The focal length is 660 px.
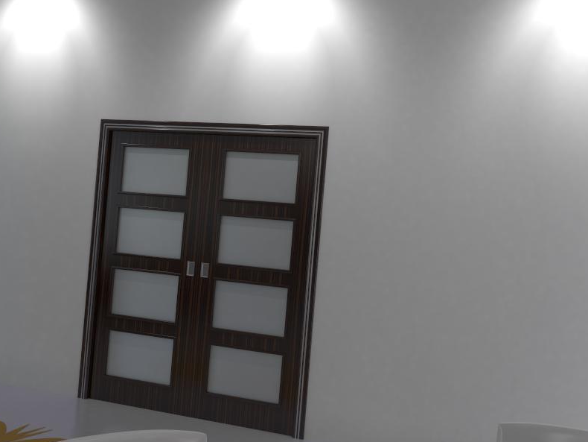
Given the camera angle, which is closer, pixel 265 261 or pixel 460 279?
pixel 460 279

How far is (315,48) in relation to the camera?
14.4 feet

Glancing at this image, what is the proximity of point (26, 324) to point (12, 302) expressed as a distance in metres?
0.21

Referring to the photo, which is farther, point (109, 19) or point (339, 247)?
point (109, 19)

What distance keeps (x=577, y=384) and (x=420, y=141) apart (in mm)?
1711

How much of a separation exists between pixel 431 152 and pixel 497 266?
0.81m

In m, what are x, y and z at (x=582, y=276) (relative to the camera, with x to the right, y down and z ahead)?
(1.68, 0.32, 3.81)

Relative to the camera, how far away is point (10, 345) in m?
5.13

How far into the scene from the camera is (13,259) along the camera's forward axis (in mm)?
5151

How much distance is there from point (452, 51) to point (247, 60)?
1387mm

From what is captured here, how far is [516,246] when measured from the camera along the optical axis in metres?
3.94

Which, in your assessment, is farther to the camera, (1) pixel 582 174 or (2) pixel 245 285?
(2) pixel 245 285

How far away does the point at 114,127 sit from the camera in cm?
488

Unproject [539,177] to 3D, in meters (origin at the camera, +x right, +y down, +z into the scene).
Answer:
(1.47, -0.26, 3.90)

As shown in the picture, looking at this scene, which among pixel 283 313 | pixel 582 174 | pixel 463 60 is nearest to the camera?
pixel 582 174

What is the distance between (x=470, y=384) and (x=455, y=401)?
14 cm

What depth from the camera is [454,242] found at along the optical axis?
4.06 metres

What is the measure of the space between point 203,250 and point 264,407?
3.76ft

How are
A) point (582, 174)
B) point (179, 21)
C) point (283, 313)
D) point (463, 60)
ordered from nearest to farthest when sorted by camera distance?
point (582, 174) → point (463, 60) → point (283, 313) → point (179, 21)

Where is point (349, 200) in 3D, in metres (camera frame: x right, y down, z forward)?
(0.36, -0.14, 4.29)

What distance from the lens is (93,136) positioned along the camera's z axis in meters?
4.95

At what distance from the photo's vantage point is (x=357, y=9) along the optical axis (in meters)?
4.31

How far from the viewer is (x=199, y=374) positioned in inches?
182
